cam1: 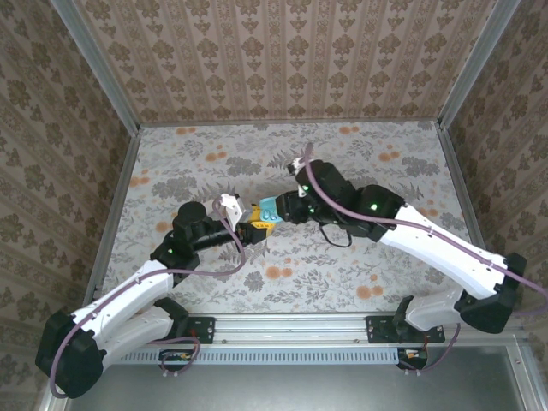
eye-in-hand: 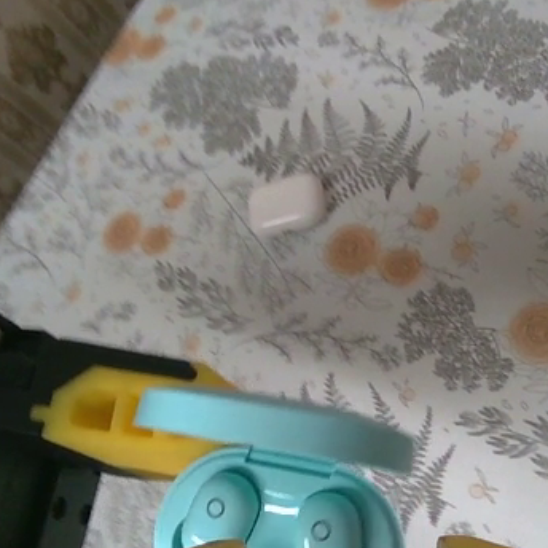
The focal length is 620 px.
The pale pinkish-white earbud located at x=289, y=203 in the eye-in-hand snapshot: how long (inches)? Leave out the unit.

2.3

